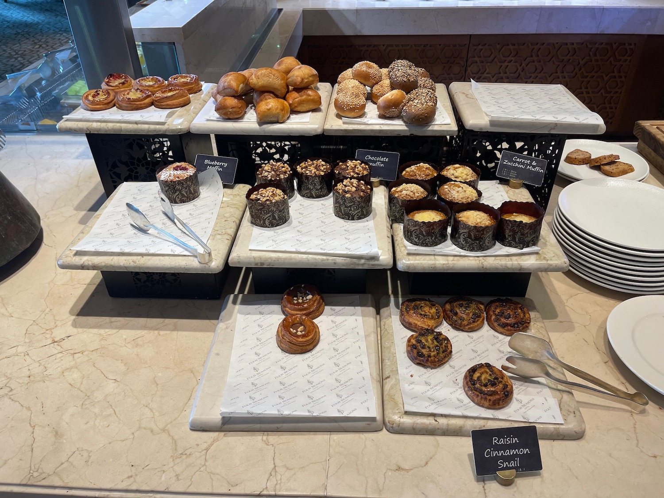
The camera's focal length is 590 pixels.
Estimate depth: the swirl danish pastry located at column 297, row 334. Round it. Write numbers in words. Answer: Ninety-three centimetres.
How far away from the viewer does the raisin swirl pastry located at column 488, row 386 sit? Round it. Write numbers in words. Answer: Eighty-five centimetres.
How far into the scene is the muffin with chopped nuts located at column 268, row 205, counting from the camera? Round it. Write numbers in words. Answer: Ninety-six centimetres.
